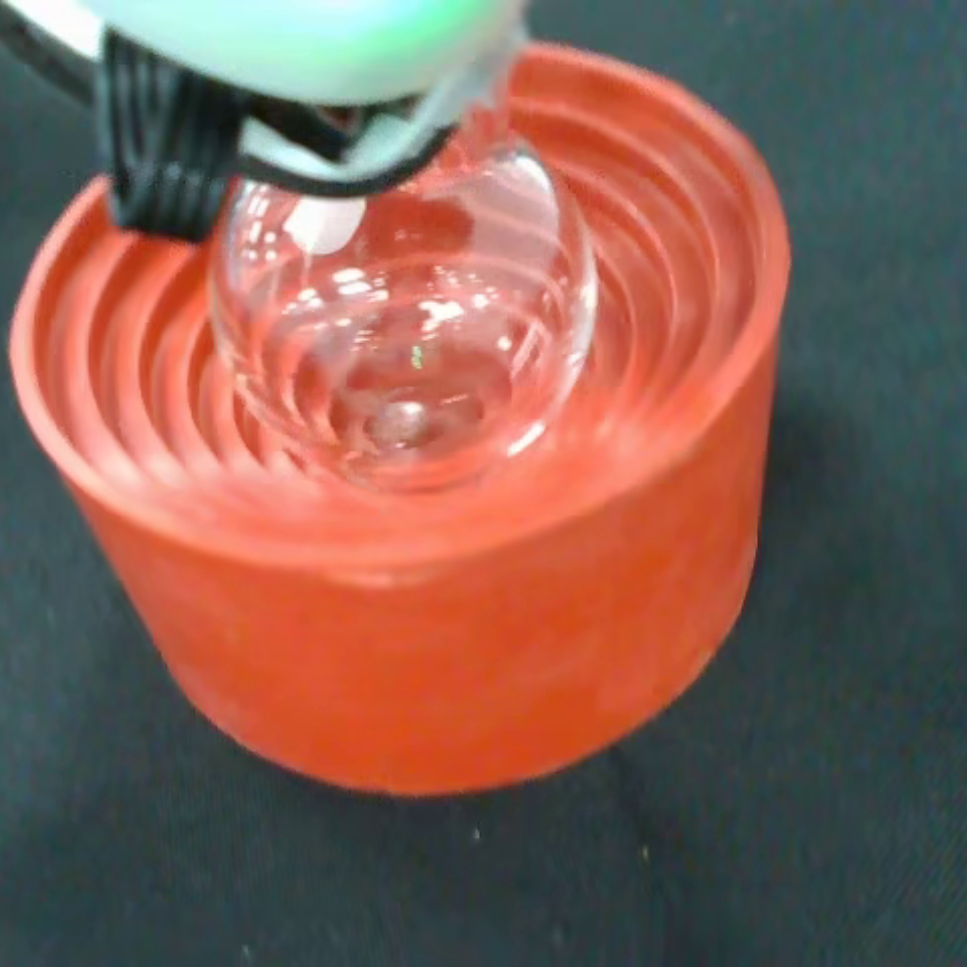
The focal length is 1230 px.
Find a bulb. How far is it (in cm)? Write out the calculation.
Position in the image: (403, 331)
Opposite edges: (231, 371), (593, 258)
Size in the image = sqrt((593 - 231)^2 + (371 - 258)^2) = 379 px
Actual size ≈ 4.7 cm
Distance from the camera = focal length * actual size / size in the image = 1230 * 4.7 / 379 = 15.3 cm
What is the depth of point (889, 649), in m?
0.163
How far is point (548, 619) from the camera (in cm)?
13.5
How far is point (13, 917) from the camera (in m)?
0.157
